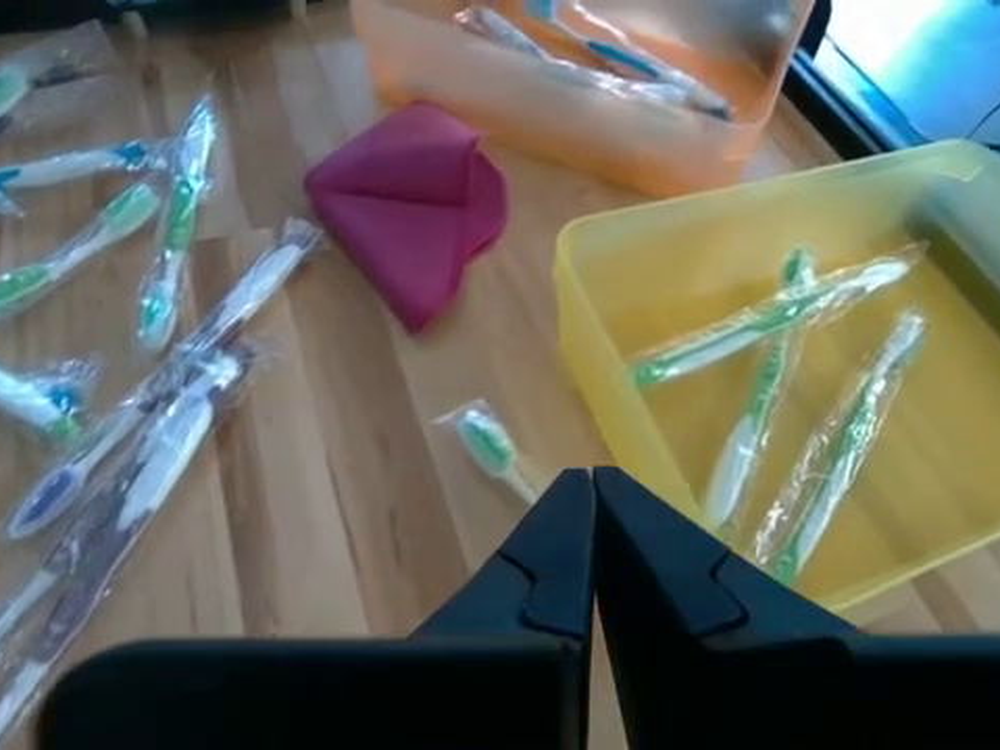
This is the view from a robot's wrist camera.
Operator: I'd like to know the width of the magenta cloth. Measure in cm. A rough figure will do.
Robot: 9 centimeters
